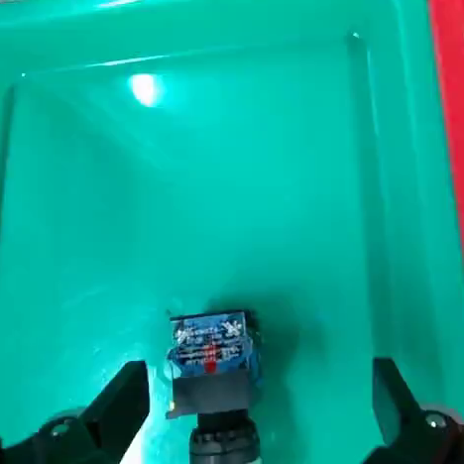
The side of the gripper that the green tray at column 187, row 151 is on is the left.
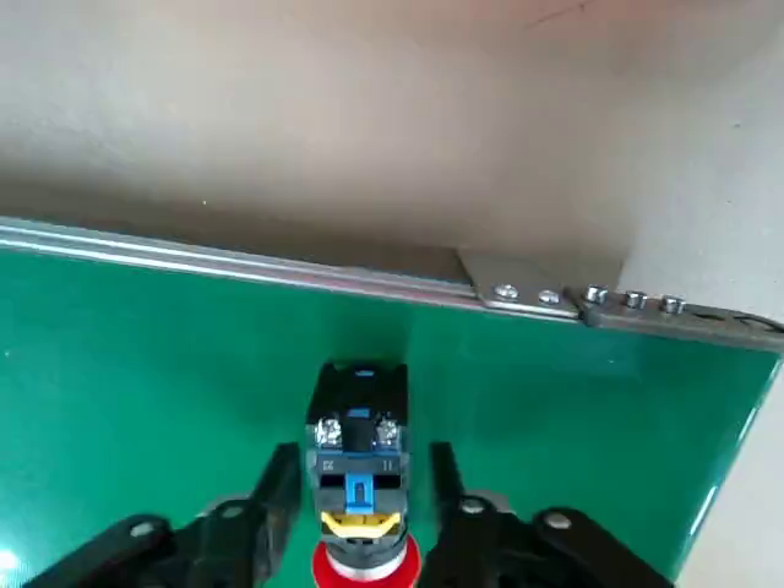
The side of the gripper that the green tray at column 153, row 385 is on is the left.
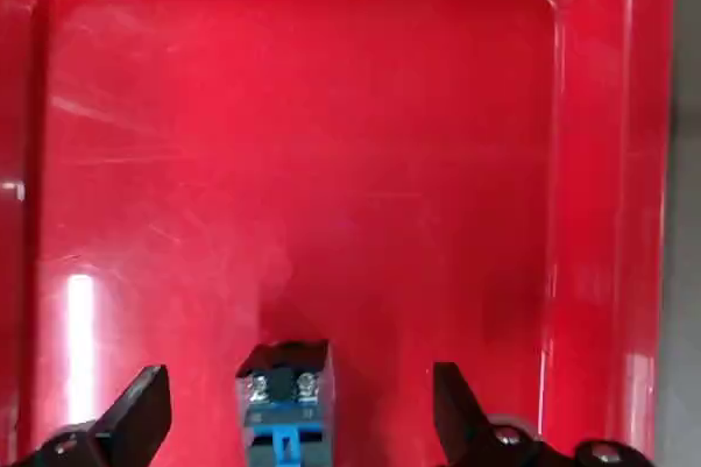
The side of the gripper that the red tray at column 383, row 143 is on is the right.
